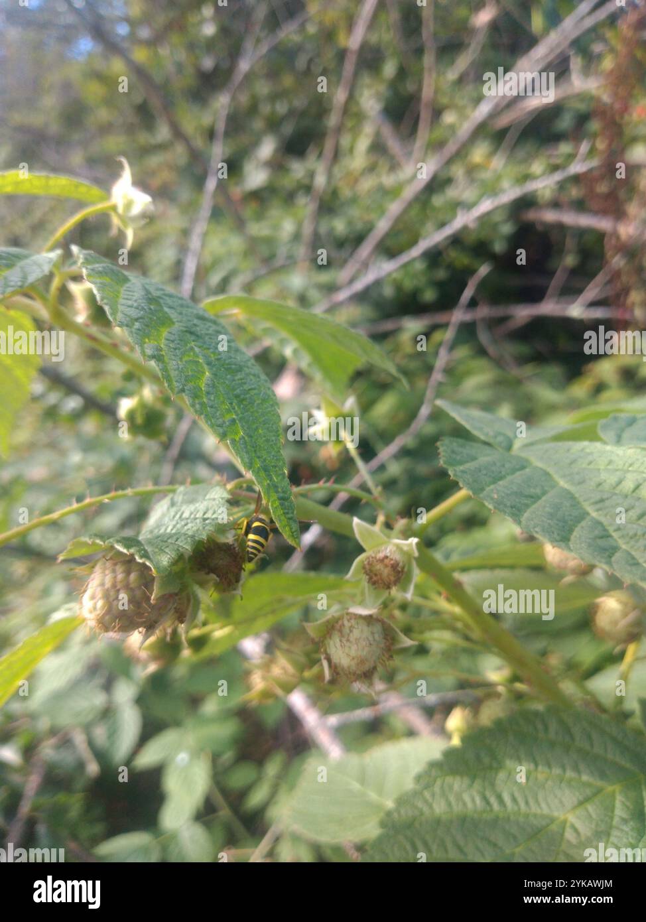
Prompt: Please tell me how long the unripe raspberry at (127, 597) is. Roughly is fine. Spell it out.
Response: Two centimetres.

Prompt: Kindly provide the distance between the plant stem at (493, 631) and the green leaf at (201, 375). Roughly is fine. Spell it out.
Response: Nine centimetres.

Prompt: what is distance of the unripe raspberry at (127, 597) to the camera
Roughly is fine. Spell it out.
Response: Fourteen centimetres.

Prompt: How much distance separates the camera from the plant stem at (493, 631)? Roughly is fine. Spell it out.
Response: Seventeen centimetres.

